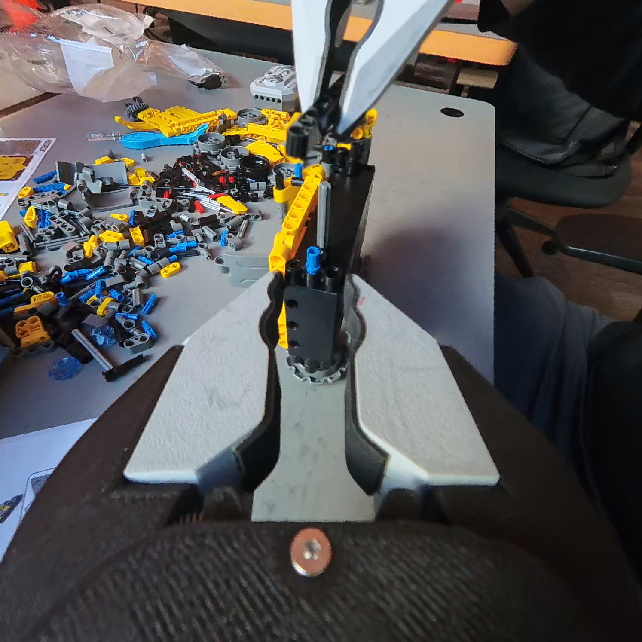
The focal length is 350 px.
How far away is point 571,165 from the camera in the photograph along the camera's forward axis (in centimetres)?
89.1

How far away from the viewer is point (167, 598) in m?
0.05

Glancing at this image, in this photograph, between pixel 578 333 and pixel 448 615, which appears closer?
pixel 448 615

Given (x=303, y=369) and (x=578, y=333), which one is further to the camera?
(x=578, y=333)

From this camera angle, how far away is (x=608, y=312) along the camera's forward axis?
1.24m

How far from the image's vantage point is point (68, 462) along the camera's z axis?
0.07 meters

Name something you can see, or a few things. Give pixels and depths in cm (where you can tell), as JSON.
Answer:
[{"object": "table", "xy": [429, 183], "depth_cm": 37.9}, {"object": "held assembly", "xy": [317, 236]}]

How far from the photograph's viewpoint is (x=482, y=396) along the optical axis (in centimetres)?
8.1

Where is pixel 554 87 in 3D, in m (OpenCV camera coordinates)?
(0.538, -0.540, 0.788)

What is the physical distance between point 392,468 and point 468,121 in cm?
56.9

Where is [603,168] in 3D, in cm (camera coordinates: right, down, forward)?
(71.2, -38.8, 87.3)

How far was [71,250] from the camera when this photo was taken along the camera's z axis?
26.4 cm

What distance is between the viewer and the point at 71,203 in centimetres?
29.6

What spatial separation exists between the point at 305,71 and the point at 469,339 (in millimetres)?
196

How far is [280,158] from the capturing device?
0.36 metres

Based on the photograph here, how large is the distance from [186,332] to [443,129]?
44.8 centimetres
